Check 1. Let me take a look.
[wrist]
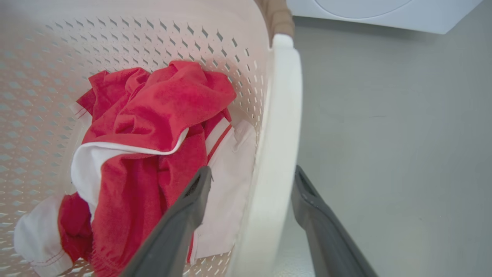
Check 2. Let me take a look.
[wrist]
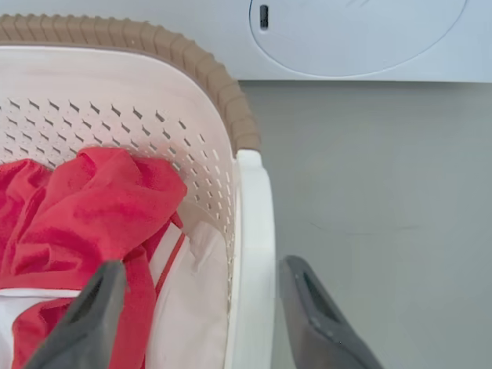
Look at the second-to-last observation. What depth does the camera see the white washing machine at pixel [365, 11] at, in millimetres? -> 184 mm
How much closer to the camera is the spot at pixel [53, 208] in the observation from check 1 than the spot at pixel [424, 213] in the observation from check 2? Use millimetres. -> 133 mm
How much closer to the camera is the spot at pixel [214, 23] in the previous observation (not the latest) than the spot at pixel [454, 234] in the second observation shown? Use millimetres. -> 131 mm
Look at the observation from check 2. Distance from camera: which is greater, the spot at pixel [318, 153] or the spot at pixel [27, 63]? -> the spot at pixel [318, 153]
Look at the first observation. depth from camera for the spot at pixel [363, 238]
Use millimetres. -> 181 mm
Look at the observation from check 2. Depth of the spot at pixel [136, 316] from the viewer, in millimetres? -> 193 mm
